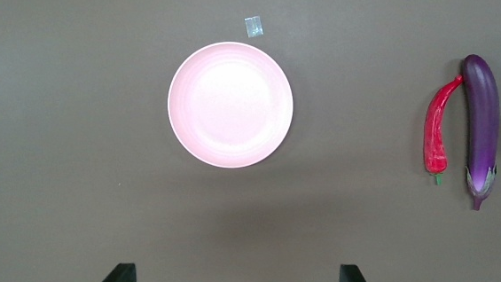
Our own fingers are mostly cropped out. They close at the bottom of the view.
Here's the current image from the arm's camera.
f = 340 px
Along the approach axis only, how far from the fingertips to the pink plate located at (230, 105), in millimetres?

400 millimetres

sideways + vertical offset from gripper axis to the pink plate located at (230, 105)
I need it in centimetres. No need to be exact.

left: 4 centimetres and up: 9 centimetres

